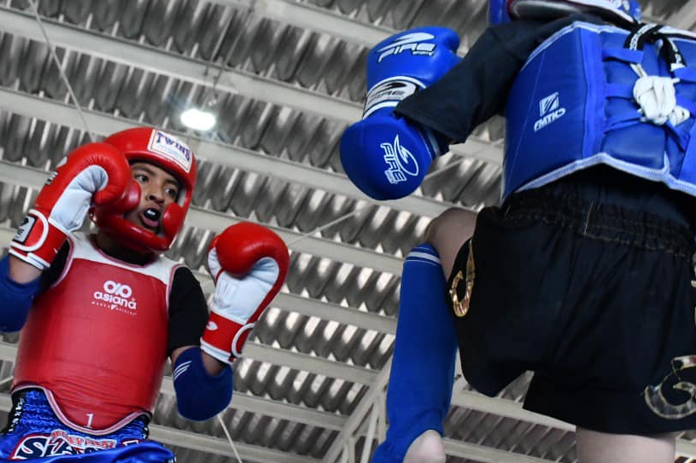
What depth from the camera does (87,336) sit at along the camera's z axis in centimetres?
245

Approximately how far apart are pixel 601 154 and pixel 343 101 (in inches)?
263

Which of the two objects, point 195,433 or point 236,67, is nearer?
point 236,67

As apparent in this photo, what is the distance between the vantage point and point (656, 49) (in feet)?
5.73

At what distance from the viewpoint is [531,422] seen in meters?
11.3

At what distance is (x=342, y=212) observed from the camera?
9.28 m

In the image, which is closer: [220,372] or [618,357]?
[618,357]

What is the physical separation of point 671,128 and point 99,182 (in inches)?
51.1

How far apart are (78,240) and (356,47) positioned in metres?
5.64

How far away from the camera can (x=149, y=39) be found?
8.02 metres

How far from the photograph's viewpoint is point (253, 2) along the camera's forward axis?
7506mm

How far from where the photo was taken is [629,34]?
174 centimetres

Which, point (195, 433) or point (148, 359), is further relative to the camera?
point (195, 433)

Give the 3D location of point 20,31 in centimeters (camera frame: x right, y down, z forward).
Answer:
(-222, -135, 765)

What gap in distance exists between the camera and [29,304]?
2.40 m

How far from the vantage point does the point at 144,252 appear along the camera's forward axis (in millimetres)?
2659

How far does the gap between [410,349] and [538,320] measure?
27cm

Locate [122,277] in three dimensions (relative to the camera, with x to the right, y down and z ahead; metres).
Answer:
(-0.52, 0.11, 2.58)

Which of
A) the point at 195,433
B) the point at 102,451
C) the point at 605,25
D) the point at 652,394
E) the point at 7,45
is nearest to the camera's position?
the point at 652,394

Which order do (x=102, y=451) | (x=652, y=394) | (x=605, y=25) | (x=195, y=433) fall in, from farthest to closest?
1. (x=195, y=433)
2. (x=102, y=451)
3. (x=605, y=25)
4. (x=652, y=394)

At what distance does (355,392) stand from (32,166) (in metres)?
3.97

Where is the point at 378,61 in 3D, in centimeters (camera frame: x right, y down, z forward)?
(5, -27, 182)

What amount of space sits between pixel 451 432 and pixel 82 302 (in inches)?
372
